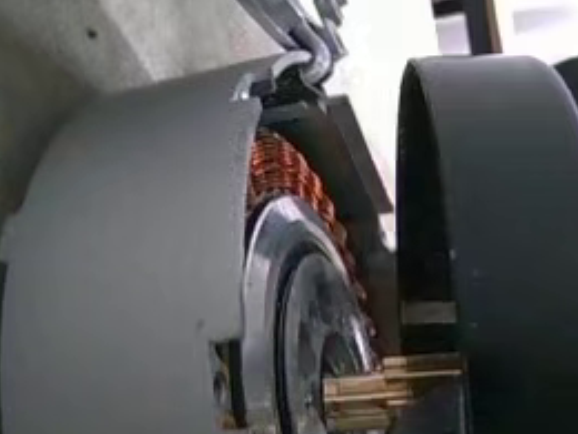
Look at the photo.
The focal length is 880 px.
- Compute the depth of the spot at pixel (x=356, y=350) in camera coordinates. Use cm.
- 14.2 centimetres
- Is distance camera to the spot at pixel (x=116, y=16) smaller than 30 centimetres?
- yes
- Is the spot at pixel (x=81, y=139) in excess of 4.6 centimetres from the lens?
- yes
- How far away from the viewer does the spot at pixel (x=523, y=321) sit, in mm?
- 77 millimetres
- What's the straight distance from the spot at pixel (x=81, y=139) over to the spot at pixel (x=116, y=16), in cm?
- 3.4 centimetres
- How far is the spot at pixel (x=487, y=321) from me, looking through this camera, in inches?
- 3.1 inches
